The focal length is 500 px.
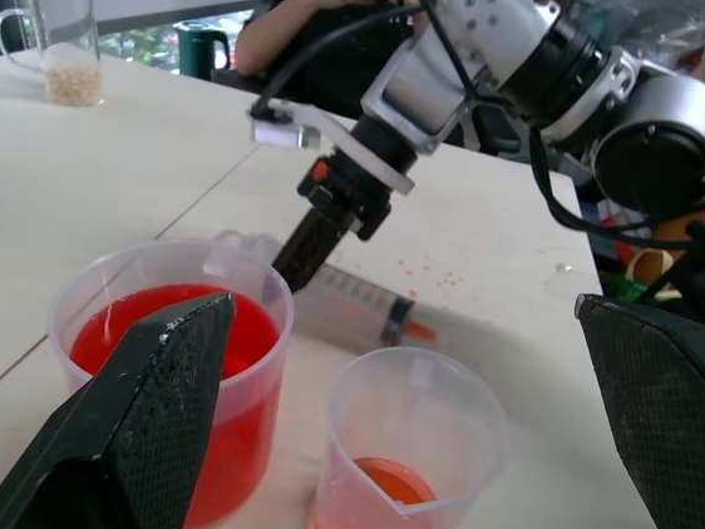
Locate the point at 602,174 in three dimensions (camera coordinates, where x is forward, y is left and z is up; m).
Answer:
(0.289, -0.148, 0.053)

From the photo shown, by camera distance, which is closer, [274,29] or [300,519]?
[300,519]

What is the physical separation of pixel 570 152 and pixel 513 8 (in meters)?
0.09

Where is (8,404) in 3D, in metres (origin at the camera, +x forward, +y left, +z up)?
(0.260, 0.183, -0.075)

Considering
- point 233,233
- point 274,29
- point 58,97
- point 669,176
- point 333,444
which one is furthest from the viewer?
point 274,29

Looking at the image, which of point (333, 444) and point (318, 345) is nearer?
point (333, 444)

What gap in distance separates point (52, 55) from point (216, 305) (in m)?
0.56

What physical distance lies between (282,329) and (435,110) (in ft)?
0.53

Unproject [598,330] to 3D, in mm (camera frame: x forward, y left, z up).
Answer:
(92, -47, -13)

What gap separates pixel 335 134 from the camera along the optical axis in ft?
0.95

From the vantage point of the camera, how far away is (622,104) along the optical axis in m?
0.28

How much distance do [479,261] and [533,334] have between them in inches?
3.70

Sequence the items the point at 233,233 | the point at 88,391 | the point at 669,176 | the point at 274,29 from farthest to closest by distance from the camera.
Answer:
the point at 274,29, the point at 233,233, the point at 669,176, the point at 88,391

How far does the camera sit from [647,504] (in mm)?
75

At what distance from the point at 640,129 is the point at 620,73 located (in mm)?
35

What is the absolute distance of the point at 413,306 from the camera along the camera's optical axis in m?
0.36

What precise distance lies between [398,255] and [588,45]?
8.23 inches

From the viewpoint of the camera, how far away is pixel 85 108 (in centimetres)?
56.1

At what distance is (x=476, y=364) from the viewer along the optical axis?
1.080ft

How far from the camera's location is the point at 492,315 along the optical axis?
38.0cm

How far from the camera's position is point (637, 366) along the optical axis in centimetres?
7.9

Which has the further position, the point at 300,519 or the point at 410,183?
the point at 410,183

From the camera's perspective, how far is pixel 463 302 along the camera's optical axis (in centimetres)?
38.6
